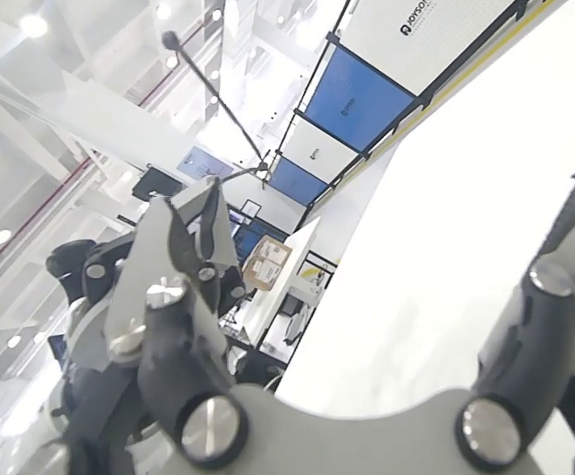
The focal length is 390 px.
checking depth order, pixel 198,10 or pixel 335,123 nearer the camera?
pixel 335,123
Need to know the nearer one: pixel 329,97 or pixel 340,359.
pixel 340,359
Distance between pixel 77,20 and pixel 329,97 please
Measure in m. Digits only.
4.89
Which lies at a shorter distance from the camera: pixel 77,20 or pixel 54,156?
pixel 77,20
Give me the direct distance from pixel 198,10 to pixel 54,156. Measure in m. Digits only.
3.79
